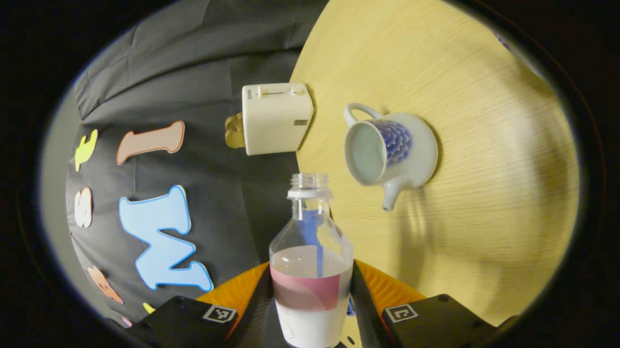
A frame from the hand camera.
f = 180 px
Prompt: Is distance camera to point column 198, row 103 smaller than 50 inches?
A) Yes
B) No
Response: A

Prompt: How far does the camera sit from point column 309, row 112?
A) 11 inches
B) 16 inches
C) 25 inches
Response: B

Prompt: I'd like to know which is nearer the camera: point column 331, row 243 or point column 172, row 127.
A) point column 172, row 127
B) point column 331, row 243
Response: B

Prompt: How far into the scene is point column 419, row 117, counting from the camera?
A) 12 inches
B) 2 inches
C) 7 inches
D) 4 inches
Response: C

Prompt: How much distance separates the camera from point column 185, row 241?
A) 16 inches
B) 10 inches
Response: A

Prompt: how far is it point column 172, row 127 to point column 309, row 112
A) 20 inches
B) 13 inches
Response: A

